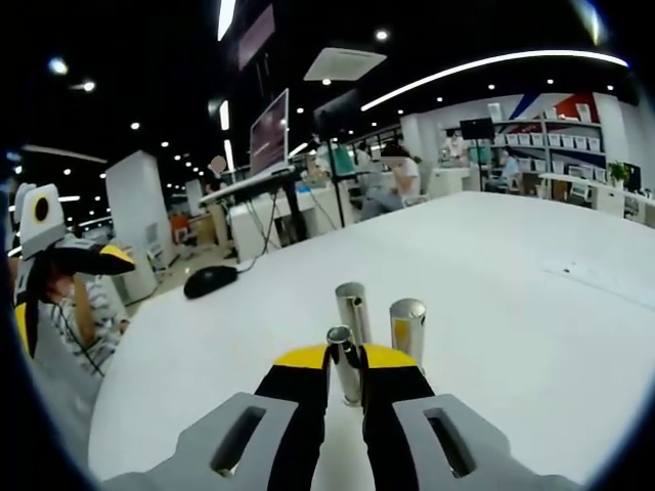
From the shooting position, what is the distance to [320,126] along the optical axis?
1.69 m

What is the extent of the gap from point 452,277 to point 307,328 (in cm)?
17.8

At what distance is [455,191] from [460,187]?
141 mm

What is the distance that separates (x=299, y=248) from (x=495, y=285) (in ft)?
1.23

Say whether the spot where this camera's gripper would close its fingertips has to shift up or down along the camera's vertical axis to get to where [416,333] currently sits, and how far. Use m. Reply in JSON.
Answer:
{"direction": "up", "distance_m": 0.018}

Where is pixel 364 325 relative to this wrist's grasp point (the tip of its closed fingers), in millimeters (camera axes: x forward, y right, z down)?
(15, 14, -10)

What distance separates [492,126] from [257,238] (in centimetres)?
377.7

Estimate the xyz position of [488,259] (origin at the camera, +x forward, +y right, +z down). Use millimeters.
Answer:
(252, 212, 13)

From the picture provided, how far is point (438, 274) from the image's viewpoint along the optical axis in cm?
25.1

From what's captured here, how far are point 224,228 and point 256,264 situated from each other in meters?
3.28

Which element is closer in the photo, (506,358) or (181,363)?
(506,358)

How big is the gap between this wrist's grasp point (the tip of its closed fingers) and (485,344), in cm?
11.5

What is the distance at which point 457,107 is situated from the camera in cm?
395.3

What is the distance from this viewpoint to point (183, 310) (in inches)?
10.67

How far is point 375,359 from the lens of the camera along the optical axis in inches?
3.44

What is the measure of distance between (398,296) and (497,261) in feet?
0.52

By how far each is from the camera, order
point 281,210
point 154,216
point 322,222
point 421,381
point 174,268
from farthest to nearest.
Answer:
point 174,268
point 154,216
point 322,222
point 281,210
point 421,381

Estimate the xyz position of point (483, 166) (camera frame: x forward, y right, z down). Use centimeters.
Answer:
(299.4, 257.5, -148.4)

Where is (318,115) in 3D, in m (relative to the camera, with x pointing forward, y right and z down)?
(1.677, -0.171, -1.215)

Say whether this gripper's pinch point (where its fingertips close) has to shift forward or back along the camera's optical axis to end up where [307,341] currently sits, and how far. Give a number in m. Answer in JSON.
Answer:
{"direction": "forward", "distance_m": 0.062}

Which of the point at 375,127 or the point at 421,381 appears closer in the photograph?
the point at 421,381

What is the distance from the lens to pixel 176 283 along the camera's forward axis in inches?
99.16

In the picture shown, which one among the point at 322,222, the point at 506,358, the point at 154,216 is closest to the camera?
the point at 506,358

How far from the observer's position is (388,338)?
17.1cm

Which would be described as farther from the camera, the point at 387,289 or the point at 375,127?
the point at 375,127

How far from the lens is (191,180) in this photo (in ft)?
14.11

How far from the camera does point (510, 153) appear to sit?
328.1 cm
